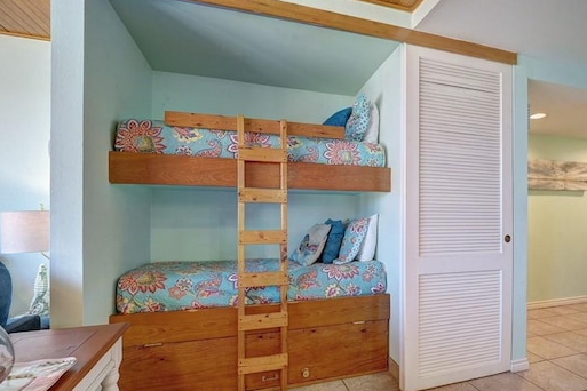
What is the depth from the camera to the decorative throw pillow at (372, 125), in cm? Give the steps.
Opposite edges: (374, 101), (366, 142)
Real span parallel to the image plane ≈ 34.5 cm
Span in the image = √((374 − 366)² + (142 − 101)²) = 42 px
Focal length ≈ 280 px
Distance from the camera = focal length × real span / span in the image = 280 × 34.5 / 42 = 230.0 cm
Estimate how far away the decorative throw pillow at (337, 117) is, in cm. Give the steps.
Opposite edges: (323, 124), (352, 108)
Real span parallel to the image plane ≈ 29.2 cm
Span in the image = √((352 − 323)² + (124 − 108)²) = 33 px
Distance from the camera = focal length × real span / span in the image = 280 × 29.2 / 33 = 247.8 cm
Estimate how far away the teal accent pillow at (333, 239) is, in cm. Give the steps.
Opposite edges: (336, 220), (330, 263)
Real span parallel to the image plane ≈ 38.3 cm
Span in the image = √((336 − 330)² + (263 − 220)²) = 43 px
Distance from the camera = focal length × real span / span in the image = 280 × 38.3 / 43 = 249.4 cm
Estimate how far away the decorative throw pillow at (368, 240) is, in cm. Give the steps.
Opposite edges: (377, 214), (364, 262)
Real span parallel to the image plane ≈ 40.9 cm
Span in the image = √((377 − 364)² + (262 − 214)²) = 50 px
Distance from the camera = focal length × real span / span in the image = 280 × 40.9 / 50 = 229.0 cm
